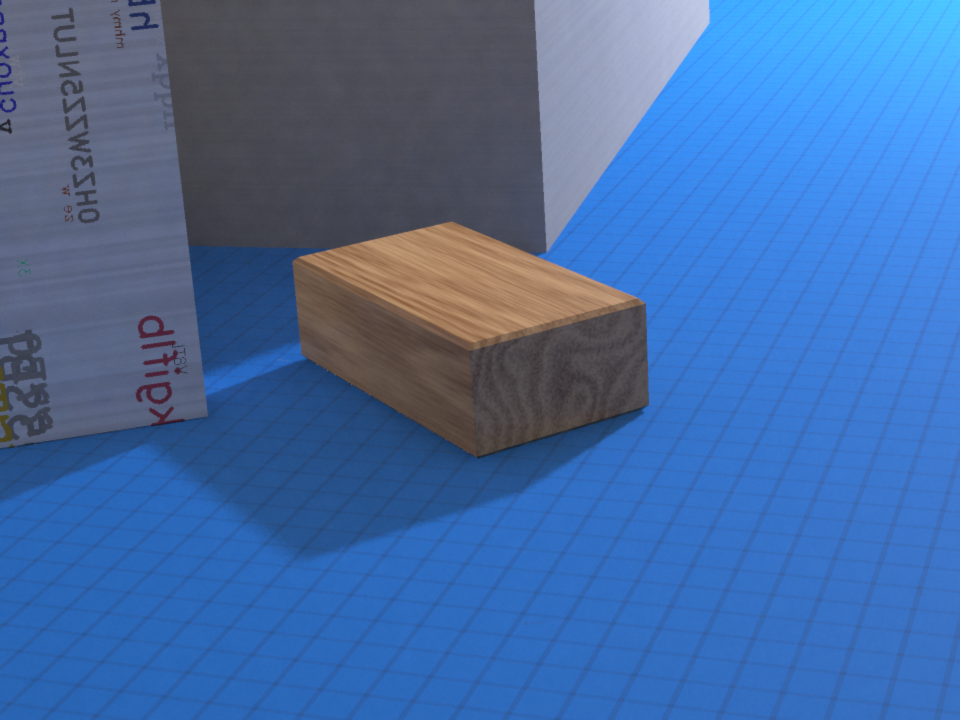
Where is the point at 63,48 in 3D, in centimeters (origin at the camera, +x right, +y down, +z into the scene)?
(-10.8, -8.1, 51.6)

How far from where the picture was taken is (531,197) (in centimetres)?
68.2

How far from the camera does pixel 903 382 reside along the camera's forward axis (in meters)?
0.555

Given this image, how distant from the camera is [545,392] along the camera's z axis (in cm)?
52.6

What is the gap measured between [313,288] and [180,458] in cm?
7.5

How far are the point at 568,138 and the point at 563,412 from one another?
20.8cm

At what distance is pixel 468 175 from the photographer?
2.246 ft

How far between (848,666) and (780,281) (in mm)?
251

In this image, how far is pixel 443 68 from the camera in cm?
67.3

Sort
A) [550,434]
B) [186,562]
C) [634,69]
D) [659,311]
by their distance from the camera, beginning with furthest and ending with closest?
1. [634,69]
2. [659,311]
3. [550,434]
4. [186,562]

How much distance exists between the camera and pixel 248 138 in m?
0.700

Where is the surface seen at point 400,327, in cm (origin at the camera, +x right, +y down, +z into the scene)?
(-2.2, -0.9, 54.0)

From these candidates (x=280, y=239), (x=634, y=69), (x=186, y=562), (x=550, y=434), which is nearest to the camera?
(x=186, y=562)

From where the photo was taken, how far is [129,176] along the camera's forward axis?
0.532 m

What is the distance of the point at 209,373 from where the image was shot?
59.5 centimetres

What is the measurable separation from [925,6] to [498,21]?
46.2cm

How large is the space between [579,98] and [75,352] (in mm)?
258

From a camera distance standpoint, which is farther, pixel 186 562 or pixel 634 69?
pixel 634 69

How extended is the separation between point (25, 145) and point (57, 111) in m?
0.012

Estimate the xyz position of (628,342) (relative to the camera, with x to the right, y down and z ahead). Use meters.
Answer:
(0.040, -0.005, 0.537)

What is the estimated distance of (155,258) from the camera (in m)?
0.541

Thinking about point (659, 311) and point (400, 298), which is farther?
point (659, 311)

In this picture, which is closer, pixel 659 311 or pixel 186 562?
pixel 186 562
